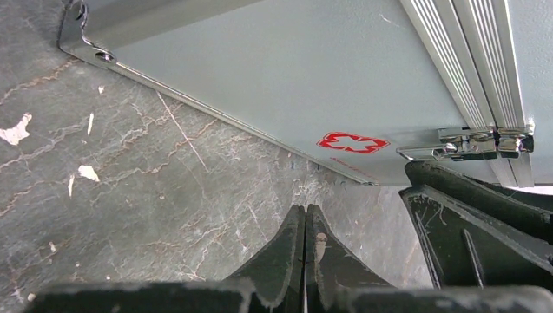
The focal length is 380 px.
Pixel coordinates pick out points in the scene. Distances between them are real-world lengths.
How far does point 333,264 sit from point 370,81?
7.1 cm

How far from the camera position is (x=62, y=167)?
130 millimetres

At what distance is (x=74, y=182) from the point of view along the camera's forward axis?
0.435 ft

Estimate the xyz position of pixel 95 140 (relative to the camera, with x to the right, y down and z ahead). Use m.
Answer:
(-0.064, -0.005, 0.139)

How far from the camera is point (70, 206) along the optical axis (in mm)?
132

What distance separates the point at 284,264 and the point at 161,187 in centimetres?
8.9

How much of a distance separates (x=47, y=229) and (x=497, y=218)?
204 mm

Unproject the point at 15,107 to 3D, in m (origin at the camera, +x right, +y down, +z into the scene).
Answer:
(-0.078, -0.015, 0.120)

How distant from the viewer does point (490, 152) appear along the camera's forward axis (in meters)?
0.156

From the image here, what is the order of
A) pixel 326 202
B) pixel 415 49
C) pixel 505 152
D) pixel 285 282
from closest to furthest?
pixel 285 282 < pixel 415 49 < pixel 505 152 < pixel 326 202

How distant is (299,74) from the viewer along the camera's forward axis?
132 millimetres

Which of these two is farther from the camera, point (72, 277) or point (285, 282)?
point (72, 277)

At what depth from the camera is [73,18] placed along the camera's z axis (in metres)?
0.130

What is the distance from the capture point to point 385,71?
0.397ft

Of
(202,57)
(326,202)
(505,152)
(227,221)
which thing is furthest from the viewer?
(326,202)

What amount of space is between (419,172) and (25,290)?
0.582ft

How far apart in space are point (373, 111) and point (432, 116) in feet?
0.080

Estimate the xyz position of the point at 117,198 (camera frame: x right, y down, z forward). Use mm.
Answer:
(-59, 16, 144)

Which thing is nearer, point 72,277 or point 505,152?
point 72,277

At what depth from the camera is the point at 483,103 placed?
0.425 ft

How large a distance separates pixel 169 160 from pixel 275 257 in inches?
3.49

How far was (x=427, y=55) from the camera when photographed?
108 mm
